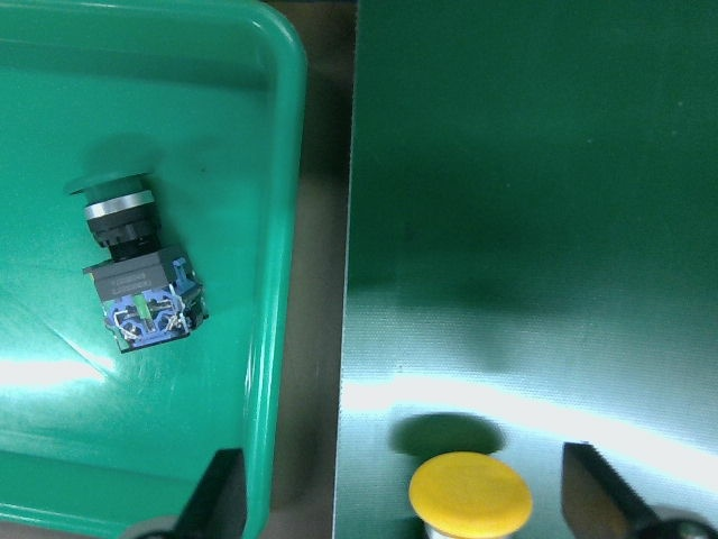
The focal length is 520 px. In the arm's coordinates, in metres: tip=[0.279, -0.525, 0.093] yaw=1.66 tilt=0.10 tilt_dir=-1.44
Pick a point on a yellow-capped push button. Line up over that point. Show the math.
Yellow-capped push button: pixel (467, 496)
Going straight down, the gripper lands at: (401, 420)
Gap right in the image ≈ 0.022 m
Gap up in the image ≈ -0.017 m
Image right, in the arm's axes = (cos(yaw), sin(yaw)) = (cos(1.66), sin(1.66)) = (-0.089, 0.996)
Image up, in the arm's axes = (-sin(yaw), cos(yaw)) = (-0.996, -0.089)
Move = gap right * image right + gap up * image up = 0.022 * (-0.089, 0.996) + (-0.017) * (-0.996, -0.089) = (0.015, 0.023) m
Goal = tip + move = (0.279, -0.525) + (0.015, 0.023) = (0.294, -0.502) m
Length of the move = sqrt(0.015^2 + 0.023^2) = 0.027 m
Already lined up (within 0.02 m)? 0.027 >= 0.02, so no
